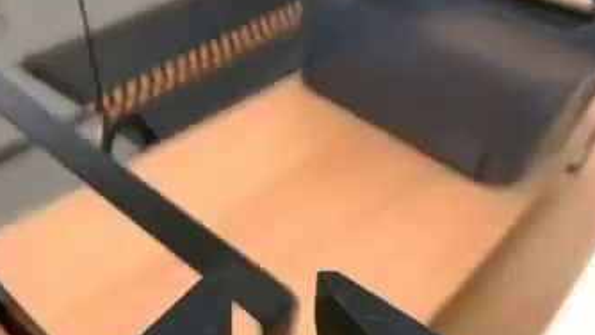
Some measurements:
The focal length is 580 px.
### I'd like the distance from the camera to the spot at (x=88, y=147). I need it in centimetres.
Its depth is about 17.9 cm.

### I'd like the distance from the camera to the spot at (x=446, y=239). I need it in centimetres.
Its depth is about 35.9 cm.

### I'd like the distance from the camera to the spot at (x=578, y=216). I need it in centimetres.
Its depth is about 46.0 cm.

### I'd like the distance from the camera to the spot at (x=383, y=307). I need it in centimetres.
Its depth is about 8.5 cm.

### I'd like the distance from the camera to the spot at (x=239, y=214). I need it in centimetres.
Its depth is about 35.1 cm.

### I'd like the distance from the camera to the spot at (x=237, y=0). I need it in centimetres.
Its depth is about 321.3 cm.

